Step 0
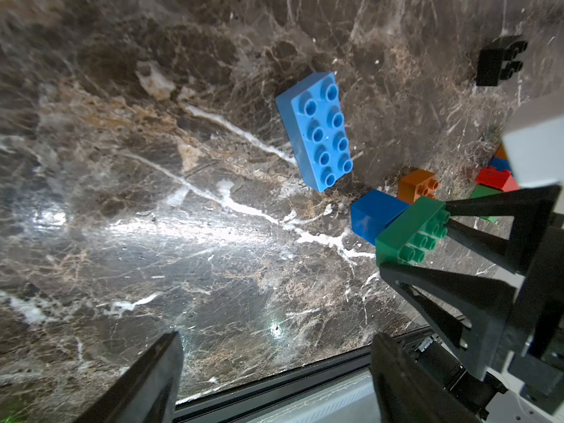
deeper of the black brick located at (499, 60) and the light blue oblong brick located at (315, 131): the black brick
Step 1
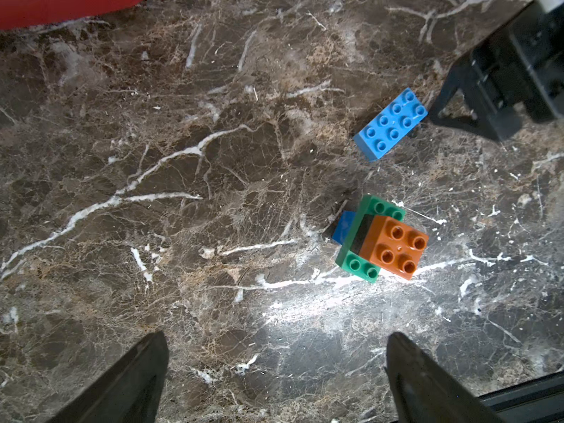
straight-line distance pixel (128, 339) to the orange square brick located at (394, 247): 28 cm
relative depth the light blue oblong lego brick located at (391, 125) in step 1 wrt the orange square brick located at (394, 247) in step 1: 7 cm
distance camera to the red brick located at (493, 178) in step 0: 33 cm
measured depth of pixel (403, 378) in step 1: 8 cm
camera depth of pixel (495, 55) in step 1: 16 cm
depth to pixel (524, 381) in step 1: 28 cm
